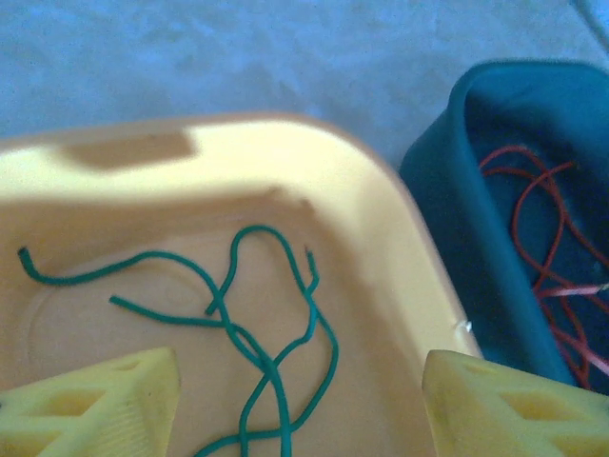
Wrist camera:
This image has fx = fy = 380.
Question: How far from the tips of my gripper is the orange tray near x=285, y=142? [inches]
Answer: 3.2 inches

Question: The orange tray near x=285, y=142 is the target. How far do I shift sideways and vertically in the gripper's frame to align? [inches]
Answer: left: 0.2 inches, then up: 1.6 inches

